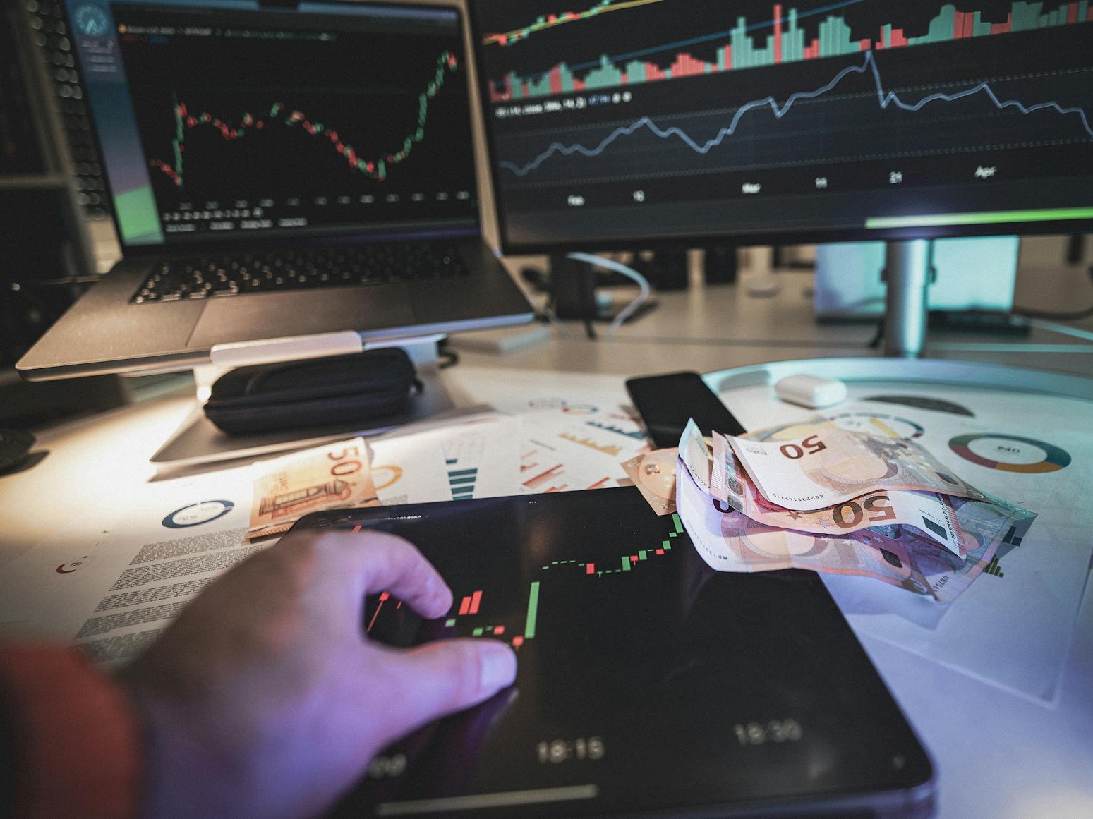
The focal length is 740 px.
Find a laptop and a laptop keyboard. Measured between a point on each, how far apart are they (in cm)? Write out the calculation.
Laptop: pixel (276, 177), depth ~ 65.6 cm
Laptop keyboard: pixel (300, 269), depth ~ 63.8 cm
Gap across the image ~ 8.9 cm
Depth gap = 65.6 - 63.8 = 1.8 cm
Straight-line distance = sqrt(gap across the image**2 + depth gap**2) = sqrt(8.9**2 + 1.8**2) = 9.1 cm
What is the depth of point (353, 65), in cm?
65.2
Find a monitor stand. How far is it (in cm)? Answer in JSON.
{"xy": [906, 296], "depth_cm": 62.5}
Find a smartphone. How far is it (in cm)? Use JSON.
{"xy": [679, 408], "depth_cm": 54.4}
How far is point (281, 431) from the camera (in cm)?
56.1
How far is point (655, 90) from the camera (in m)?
0.61
